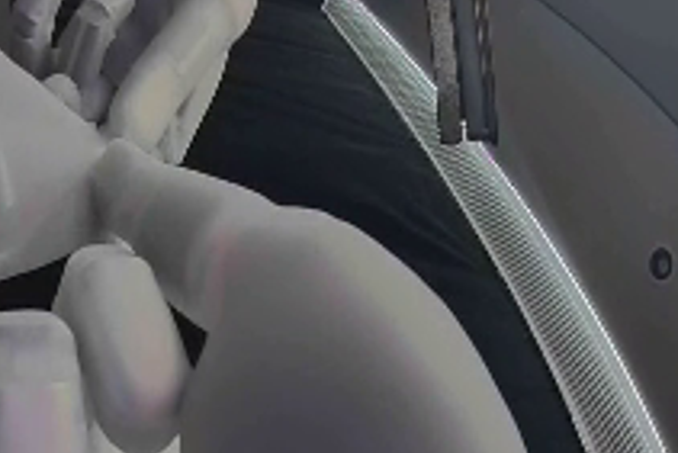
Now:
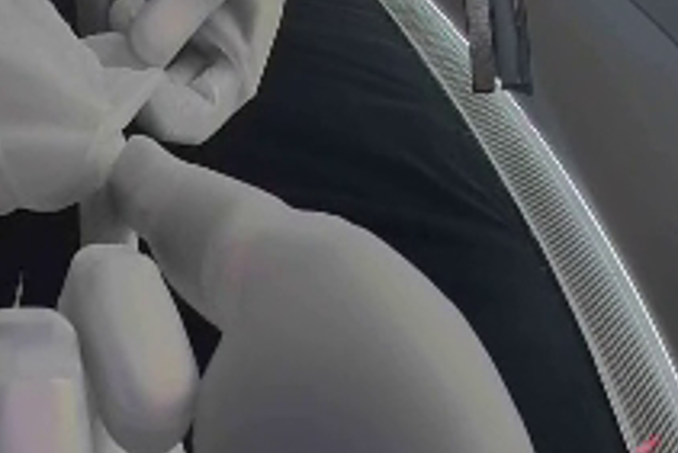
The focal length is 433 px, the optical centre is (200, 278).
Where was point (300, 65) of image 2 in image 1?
[271, 111]
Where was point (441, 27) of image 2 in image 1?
[410, 72]
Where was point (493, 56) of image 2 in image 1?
[460, 107]
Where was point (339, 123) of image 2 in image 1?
[308, 169]
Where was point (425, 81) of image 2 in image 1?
[394, 126]
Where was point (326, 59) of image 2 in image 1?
[297, 105]
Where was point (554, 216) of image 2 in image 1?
[521, 258]
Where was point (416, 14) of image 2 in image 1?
[386, 60]
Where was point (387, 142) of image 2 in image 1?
[356, 188]
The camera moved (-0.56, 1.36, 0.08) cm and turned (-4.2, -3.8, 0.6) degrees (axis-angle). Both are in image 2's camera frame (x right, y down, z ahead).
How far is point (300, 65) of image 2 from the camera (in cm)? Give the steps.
Same point in image 1: (271, 111)
Lens distortion: too large to triangulate
Depth by eye ~ 165.7 cm
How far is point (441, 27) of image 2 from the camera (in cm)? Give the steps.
Same point in image 1: (410, 72)
Lens distortion: too large to triangulate
Depth by eye ~ 187.6 cm
